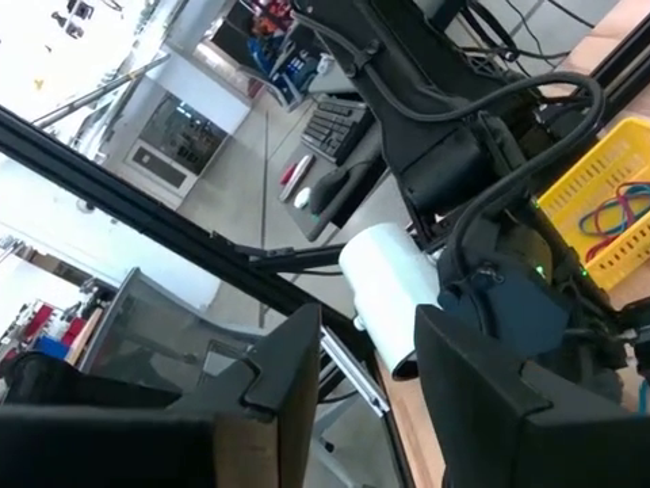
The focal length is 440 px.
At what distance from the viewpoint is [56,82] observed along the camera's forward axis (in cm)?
399.6

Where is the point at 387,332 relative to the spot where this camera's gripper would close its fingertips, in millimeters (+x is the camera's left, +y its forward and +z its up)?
(-53, 334, -71)

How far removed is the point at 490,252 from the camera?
25.6cm

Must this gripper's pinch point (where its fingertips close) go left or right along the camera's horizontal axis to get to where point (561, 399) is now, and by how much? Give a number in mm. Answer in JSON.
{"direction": "right", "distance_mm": 22}

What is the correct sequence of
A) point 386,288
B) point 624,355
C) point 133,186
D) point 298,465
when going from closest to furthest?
point 298,465 → point 624,355 → point 386,288 → point 133,186

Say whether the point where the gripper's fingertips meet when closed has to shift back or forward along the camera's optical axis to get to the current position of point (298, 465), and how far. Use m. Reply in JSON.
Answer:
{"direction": "back", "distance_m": 0.032}

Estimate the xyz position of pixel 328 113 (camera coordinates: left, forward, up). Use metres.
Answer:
(-0.010, 1.205, 0.358)

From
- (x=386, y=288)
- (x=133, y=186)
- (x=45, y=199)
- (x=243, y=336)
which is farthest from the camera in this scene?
(x=45, y=199)

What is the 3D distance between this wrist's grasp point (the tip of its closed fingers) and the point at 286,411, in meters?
0.048

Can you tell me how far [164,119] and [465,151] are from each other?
16.976ft

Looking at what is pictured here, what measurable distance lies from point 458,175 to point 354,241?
223 mm

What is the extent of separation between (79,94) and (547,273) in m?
5.102

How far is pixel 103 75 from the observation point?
453.1 cm

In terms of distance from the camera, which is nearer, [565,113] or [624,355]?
[624,355]

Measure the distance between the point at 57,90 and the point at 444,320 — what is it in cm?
488.7

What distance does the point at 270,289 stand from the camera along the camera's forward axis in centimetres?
58.7

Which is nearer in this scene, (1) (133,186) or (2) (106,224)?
(1) (133,186)

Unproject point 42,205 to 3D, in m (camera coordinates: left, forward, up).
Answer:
(2.412, 3.744, 0.330)

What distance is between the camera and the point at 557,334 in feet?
0.822

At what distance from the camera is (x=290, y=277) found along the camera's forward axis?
636 millimetres

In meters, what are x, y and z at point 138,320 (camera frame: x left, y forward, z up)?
(0.629, 1.484, -0.259)

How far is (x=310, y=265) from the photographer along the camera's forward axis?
574 millimetres

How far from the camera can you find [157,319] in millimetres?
1555

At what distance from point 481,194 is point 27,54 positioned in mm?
4414

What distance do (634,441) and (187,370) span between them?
4.987ft

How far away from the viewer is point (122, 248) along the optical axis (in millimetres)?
4017

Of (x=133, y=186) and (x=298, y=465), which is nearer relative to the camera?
(x=298, y=465)
